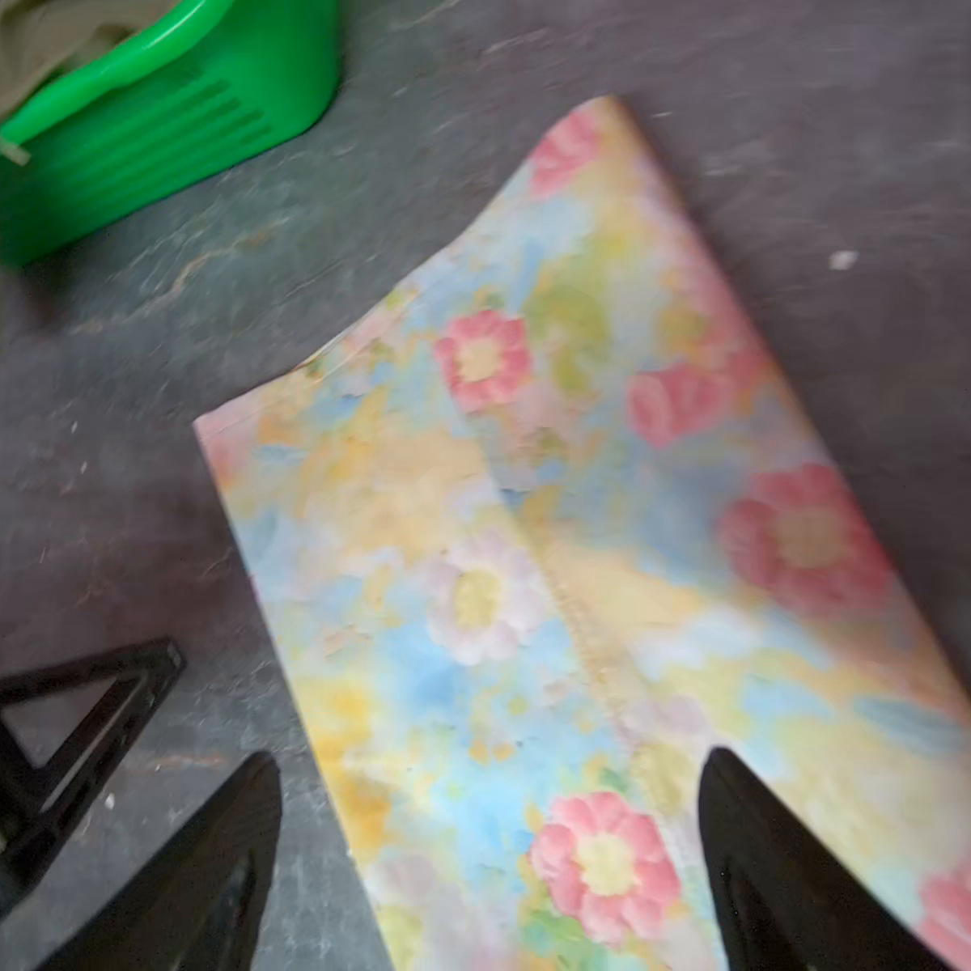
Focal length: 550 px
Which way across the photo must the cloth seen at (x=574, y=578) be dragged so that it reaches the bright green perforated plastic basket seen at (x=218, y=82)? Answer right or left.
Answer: left
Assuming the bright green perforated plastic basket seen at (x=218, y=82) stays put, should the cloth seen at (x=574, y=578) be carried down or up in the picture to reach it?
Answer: up
